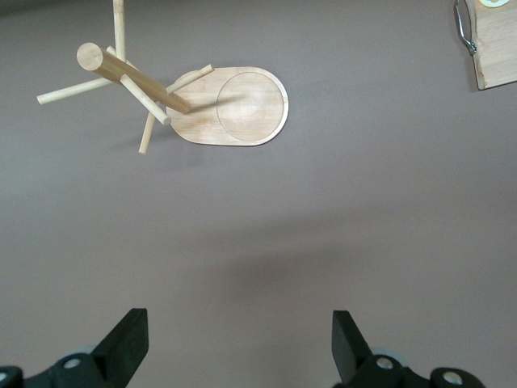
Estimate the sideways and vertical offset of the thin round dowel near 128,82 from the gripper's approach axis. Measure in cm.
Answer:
Left by 12.5cm, up by 16.5cm.
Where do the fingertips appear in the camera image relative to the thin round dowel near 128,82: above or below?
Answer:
Below.
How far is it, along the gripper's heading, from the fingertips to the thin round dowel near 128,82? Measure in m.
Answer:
0.166m.
